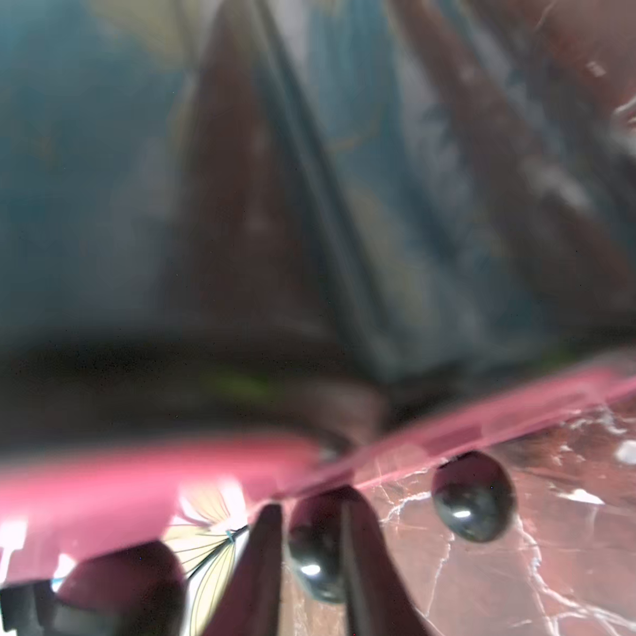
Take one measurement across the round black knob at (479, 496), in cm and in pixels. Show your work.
Actual size ≈ 2.8 cm
Endpoints: (439, 516), (510, 481)
Size in pixels = sqrt((510 - 439)^2 + (516 - 481)^2) = 79 px
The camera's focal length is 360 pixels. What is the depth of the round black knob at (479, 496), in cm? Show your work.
Distance = focal length * actual size / size in pixels = 360 * 2.8 / 79 = 12.8 cm
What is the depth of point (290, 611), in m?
0.38
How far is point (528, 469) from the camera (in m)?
0.15
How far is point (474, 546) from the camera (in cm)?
17.7
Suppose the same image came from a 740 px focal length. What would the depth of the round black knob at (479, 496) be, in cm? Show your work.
Distance = focal length * actual size / size in pixels = 740 * 2.8 / 79 = 26.2 cm
